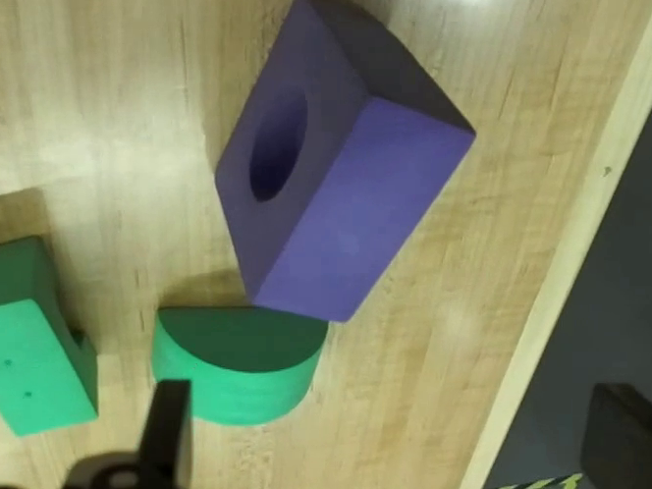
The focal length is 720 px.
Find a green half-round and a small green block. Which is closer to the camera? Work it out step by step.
Green half-round: pixel (244, 382), depth ~ 30.5 cm
Small green block: pixel (24, 356), depth ~ 27.7 cm
Depths: 27.7 < 30.5
Answer: small green block
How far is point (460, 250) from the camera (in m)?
0.338
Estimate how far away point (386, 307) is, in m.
0.354
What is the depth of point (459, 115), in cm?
20.4
